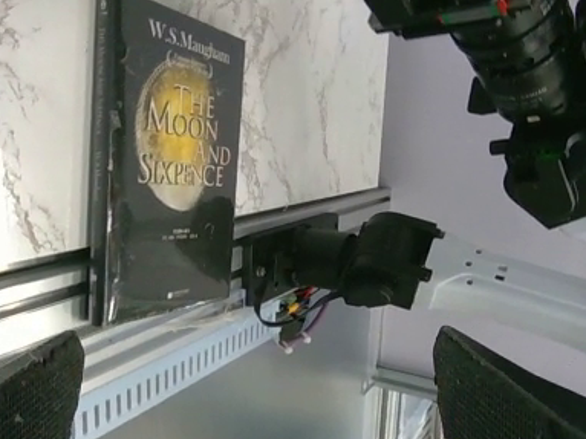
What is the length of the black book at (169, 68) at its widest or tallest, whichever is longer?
212 mm
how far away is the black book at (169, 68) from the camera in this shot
414 mm
